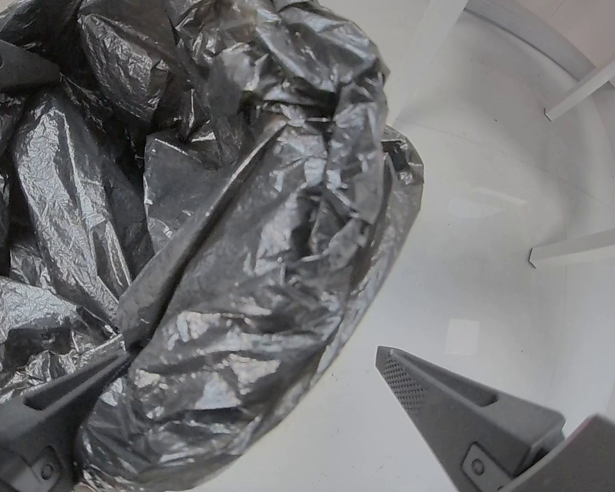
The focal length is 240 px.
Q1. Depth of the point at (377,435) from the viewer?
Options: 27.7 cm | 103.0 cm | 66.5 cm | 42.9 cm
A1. 27.7 cm

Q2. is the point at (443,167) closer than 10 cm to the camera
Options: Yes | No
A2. No

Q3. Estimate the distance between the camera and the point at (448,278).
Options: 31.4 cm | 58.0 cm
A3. 31.4 cm

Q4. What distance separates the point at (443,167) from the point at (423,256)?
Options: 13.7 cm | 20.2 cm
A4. 13.7 cm

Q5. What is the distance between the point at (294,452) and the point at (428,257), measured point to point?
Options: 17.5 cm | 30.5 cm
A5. 30.5 cm

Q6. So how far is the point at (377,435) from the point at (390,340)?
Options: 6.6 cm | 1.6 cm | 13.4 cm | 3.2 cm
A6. 13.4 cm

